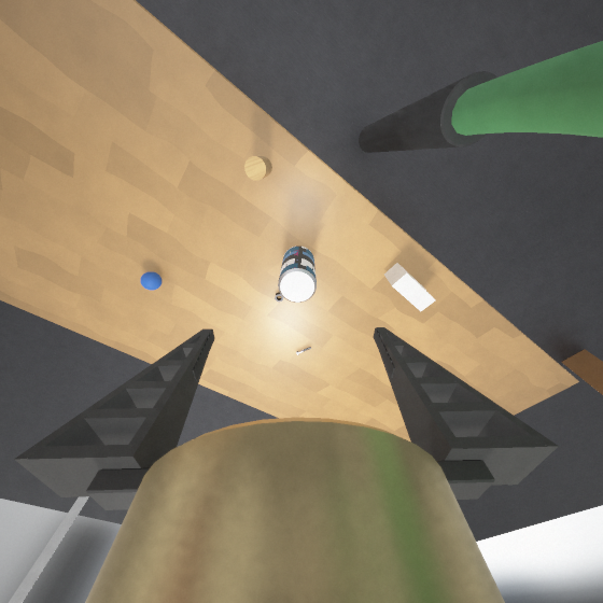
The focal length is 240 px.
Operator: In this picture, how far from the camera is the can near column 297, row 275? I need it in centimetres. Tell me briefly.
Robot: The camera is 38.9 centimetres from the can near column 297, row 275.
Operator: In this picture, how far from the camera is the cylinder near column 257, row 167? I need it in centimetres. Tell me briefly.
Robot: The camera is 34.7 centimetres from the cylinder near column 257, row 167.
Operator: In this picture, how far from the camera is the block? I need it in centimetres. Tell me briefly.
Robot: The camera is 47.4 centimetres from the block.
Operator: In this picture, how far from the camera is the surface at column 182, row 225? I need it in centimetres. Tell me briefly.
Robot: The camera is 46.9 centimetres from the surface at column 182, row 225.
Operator: In this picture, how far from the camera is the surface at column 165, row 195? I need it in centimetres. Tell me briefly.
Robot: The camera is 44.1 centimetres from the surface at column 165, row 195.
Operator: In this picture, how far from the camera is the surface at column 590, row 116? I need it in centimetres. Tell me briefly.
Robot: The camera is 16.5 centimetres from the surface at column 590, row 116.
